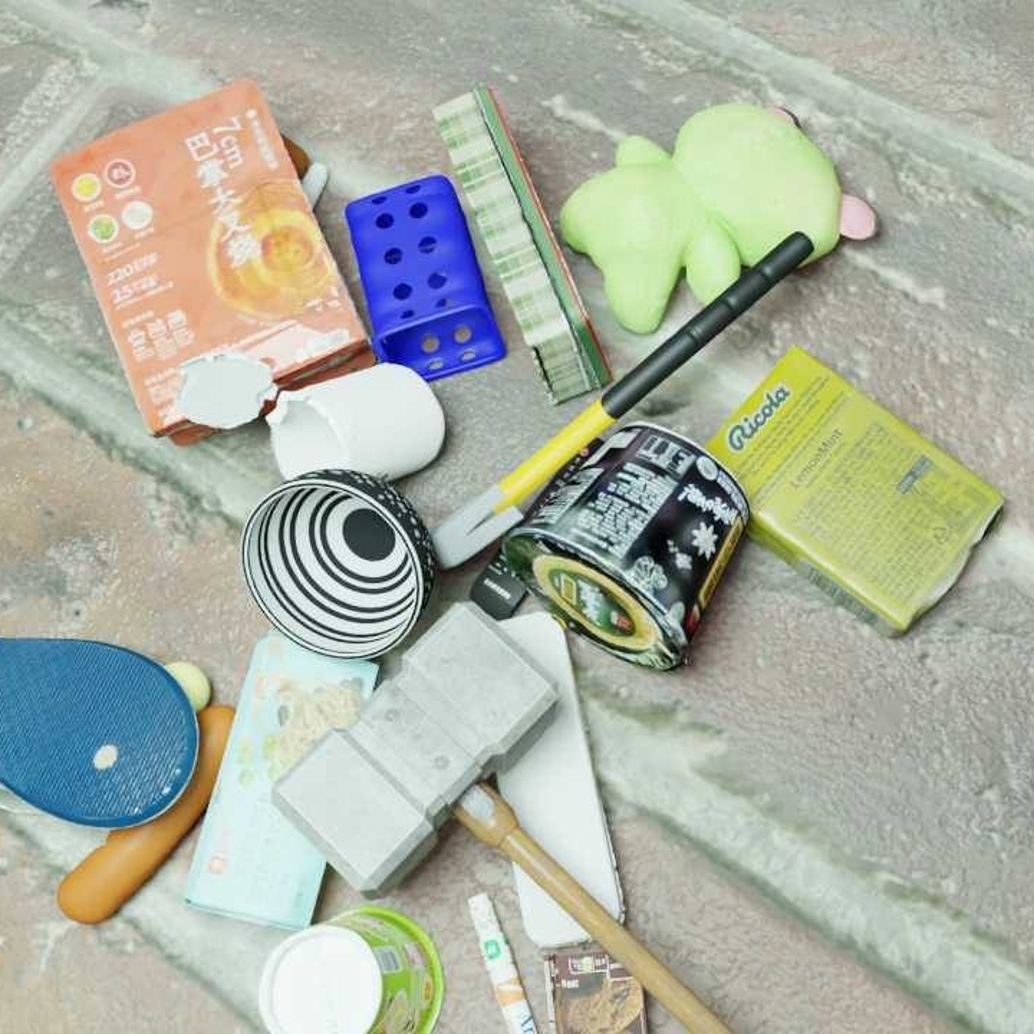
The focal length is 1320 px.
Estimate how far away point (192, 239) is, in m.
0.883
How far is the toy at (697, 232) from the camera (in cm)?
92.4
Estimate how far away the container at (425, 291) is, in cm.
93.6
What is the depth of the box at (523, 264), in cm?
91.8
